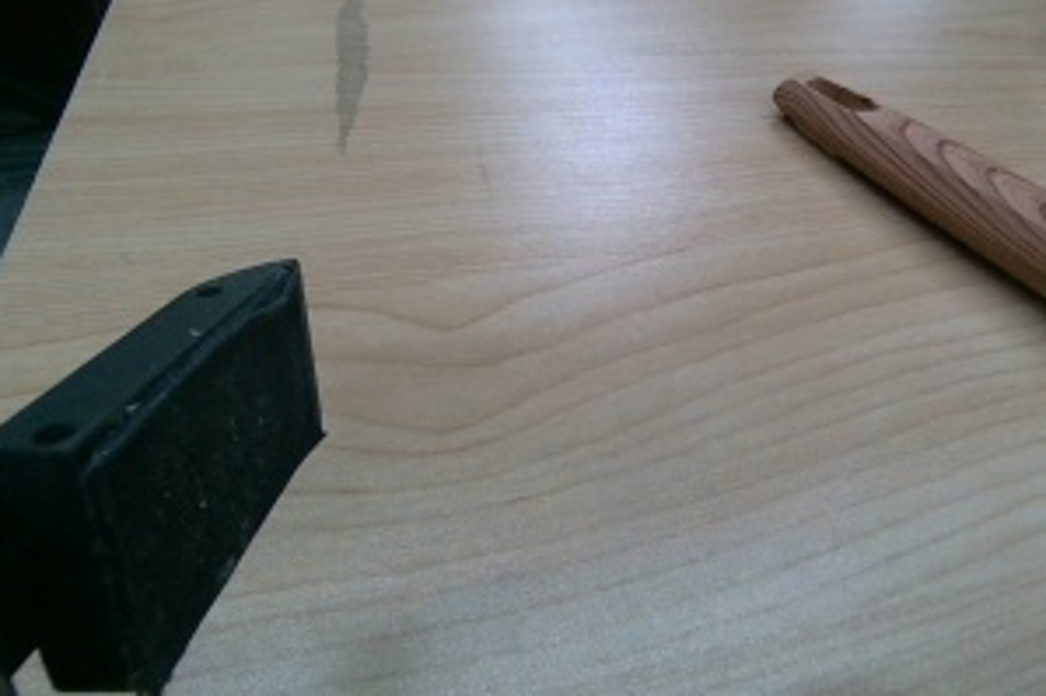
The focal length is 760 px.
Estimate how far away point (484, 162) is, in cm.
19.8
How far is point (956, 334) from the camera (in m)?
0.166
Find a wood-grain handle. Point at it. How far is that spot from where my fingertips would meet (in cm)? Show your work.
Where the fingertips would meet: pixel (676, 290), depth ≈ 11.2 cm
Wood-grain handle: pixel (1019, 225), depth ≈ 17.2 cm
Forward = object depth - fingertip depth = 17.2 - 11.2 = 6.0 cm
Right of the fingertips ≈ 8.3 cm
Down from the fingertips ≈ -1.4 cm
Total distance = √(forward² + right² + down²) = √(6.0² + 8.3² + (-1.4)²) = 10.3 cm
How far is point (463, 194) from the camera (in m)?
0.189
